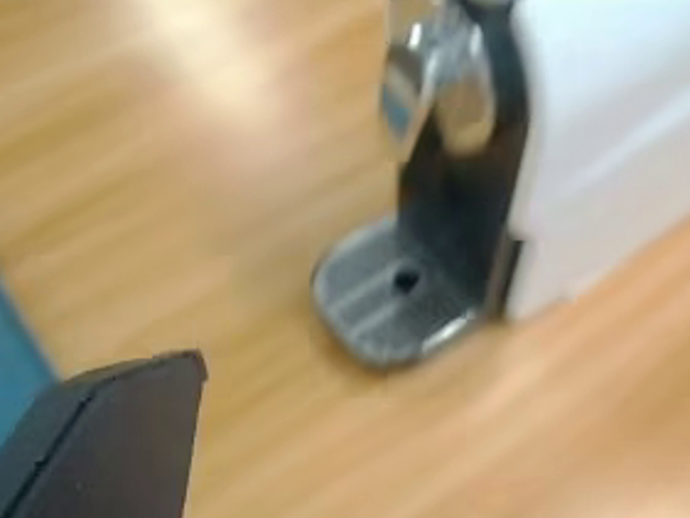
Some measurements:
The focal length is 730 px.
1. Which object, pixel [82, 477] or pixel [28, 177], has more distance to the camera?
pixel [28, 177]
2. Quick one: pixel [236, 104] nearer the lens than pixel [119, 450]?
no
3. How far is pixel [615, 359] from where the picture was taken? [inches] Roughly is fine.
roughly 17 in
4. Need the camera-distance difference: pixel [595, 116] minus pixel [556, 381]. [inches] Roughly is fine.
roughly -5 in
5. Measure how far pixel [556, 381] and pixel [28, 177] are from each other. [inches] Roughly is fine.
roughly 14 in
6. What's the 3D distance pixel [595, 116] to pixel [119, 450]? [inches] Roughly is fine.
roughly 10 in
